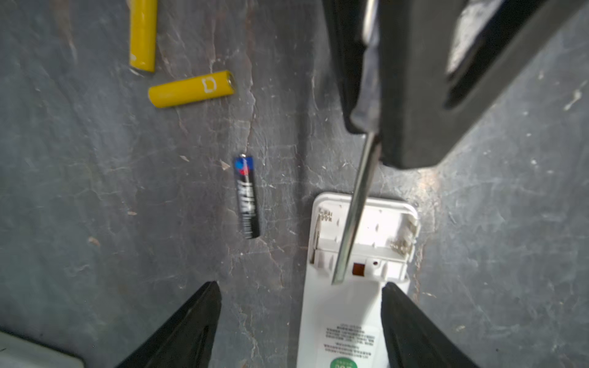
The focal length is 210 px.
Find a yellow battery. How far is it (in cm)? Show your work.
Position in the image: (191, 89)
Opposite edges: (149, 98), (233, 81)
Apparent span = sqrt((233 - 149)^2 + (98 - 81)^2) = 86 px
Real span: about 4.4 cm
Distance from the camera = focal length * real span / apparent span = 210 * 4.4 / 86 = 10.7 cm
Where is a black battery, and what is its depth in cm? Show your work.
Position in the image: (247, 197)
Opposite edges: (242, 153), (250, 239)
Apparent span = sqrt((250 - 242)^2 + (239 - 153)^2) = 86 px
Real span: about 4.9 cm
Distance from the camera = focal length * real span / apparent span = 210 * 4.9 / 86 = 12.0 cm
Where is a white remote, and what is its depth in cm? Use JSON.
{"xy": [347, 318], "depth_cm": 11.1}
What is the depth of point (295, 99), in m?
0.105
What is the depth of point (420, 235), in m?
0.114
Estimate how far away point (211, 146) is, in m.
0.116
